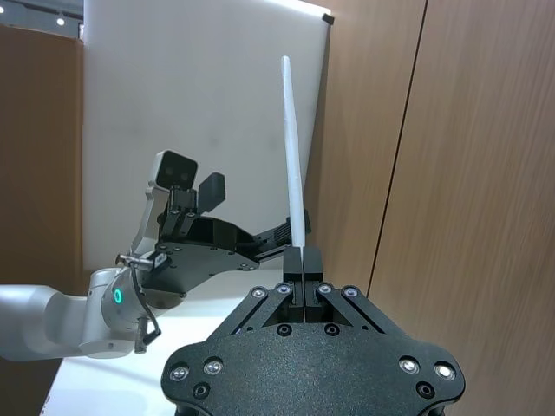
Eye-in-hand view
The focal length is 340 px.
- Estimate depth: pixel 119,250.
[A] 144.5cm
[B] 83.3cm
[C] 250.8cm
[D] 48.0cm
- [B]
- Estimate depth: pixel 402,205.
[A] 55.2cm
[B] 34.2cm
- [A]
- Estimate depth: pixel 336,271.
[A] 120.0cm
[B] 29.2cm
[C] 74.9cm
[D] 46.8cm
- [C]
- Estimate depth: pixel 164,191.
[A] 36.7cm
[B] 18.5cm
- [A]
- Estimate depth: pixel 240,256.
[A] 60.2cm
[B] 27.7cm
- [B]
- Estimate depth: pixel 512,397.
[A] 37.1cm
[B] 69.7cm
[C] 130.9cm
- [A]
